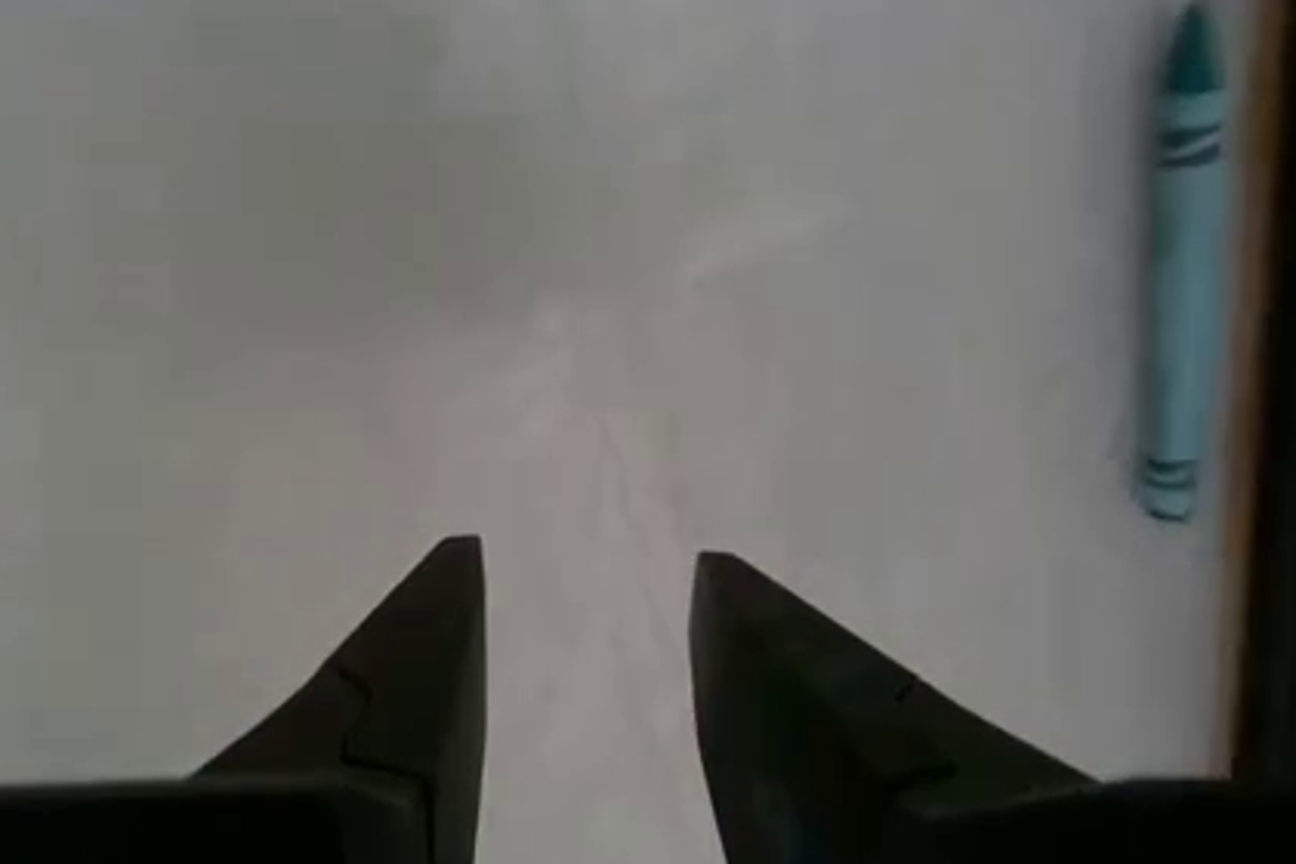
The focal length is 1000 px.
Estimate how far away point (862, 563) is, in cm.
18.2
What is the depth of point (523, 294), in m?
0.153
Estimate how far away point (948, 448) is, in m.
0.177
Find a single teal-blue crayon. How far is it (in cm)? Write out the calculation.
Pixel: (1174, 257)
Opposite edges: (1173, 520), (1197, 5)
Size in pixels = √((1197 - 1173)² + (520 - 5)²) = 516 px
Physical size ≈ 9.3 cm
Depth = focal length × physical size / size in pixels = 1000 × 9.3 / 516 = 18.0 cm
